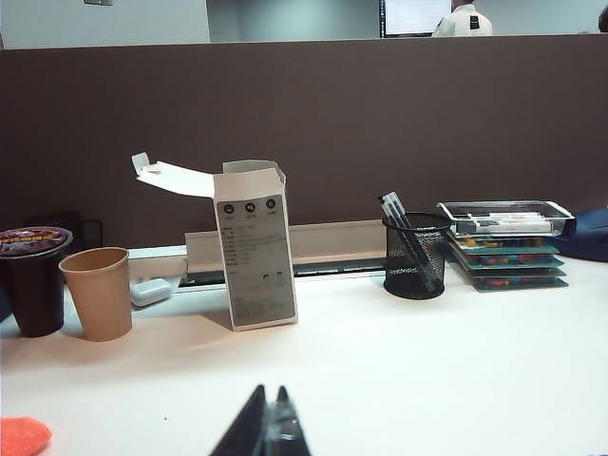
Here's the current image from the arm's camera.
Input: does pixel [395, 301] exceed 900 millimeters in distance from the camera
Yes or no?
Output: no
Input: Estimate how far from the lens pixel [524, 20] is. (in millimetres)
Output: 3114
Input: Say the depth of pixel [7, 188]. (in millimetres)
Output: 684
Input: Between pixel [180, 347] and pixel [23, 28], which is at greater depth?
Output: pixel [23, 28]
Input: Could you tell me how far apart pixel [524, 20] and pixel [7, 188] really are? (in millimetres)
Output: 3467
Input: If you stretched a string from pixel [395, 301] straight to pixel [180, 347], how long would it be? (in millimetres)
Output: 278
